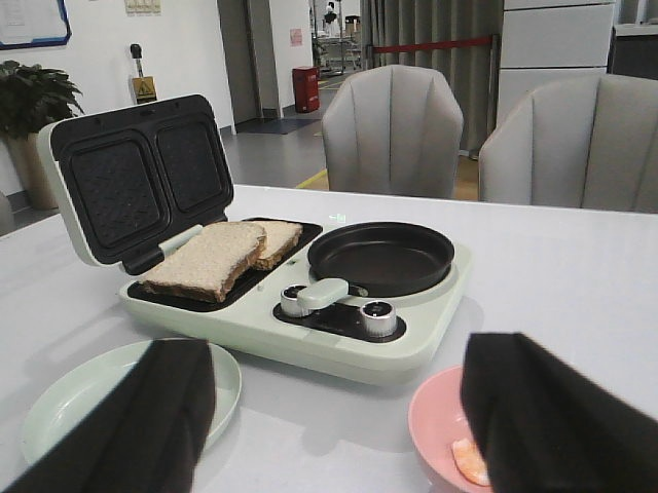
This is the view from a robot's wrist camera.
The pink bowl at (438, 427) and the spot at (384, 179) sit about 1.56 m from each other.
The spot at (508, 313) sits 0.57 m from the camera.
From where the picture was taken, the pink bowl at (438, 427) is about 0.38 m away.
